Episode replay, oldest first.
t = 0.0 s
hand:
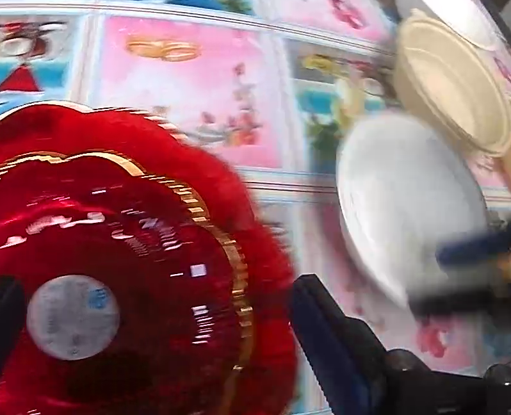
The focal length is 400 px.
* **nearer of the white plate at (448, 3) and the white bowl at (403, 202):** white bowl
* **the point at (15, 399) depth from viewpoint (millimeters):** 143
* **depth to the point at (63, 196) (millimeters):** 180
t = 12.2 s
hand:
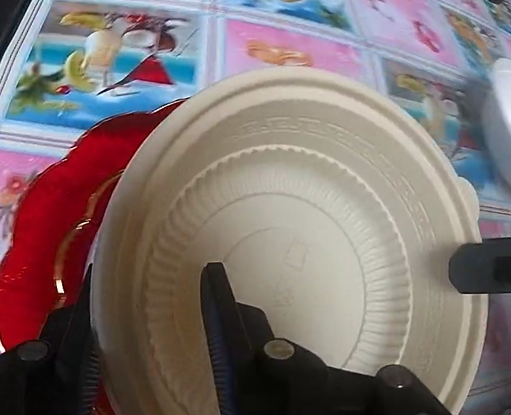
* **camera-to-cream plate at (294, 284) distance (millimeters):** 154
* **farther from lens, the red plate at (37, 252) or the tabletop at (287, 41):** tabletop
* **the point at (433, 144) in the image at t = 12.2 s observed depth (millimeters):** 143
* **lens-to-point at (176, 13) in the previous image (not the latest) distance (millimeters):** 285
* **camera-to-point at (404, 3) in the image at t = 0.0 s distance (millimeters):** 371
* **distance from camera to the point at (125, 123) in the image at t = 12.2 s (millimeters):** 187
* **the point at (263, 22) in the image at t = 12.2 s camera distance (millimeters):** 310
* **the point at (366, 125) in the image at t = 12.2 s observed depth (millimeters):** 141
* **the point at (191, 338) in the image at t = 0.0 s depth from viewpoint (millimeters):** 182
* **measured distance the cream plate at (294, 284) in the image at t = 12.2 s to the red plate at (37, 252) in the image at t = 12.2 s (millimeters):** 113
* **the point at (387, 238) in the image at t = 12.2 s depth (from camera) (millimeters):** 160
